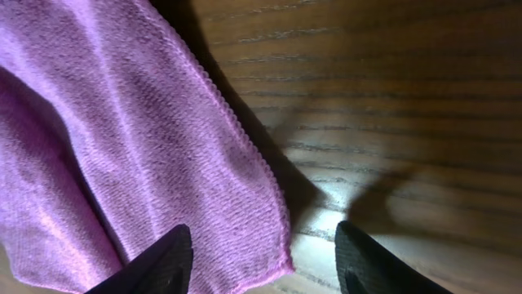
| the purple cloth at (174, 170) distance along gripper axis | 3.0 centimetres |
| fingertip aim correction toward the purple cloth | Left: 3.7 centimetres and up: 1.3 centimetres |
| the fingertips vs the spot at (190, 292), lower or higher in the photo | Higher |
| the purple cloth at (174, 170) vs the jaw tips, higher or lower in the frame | Higher |
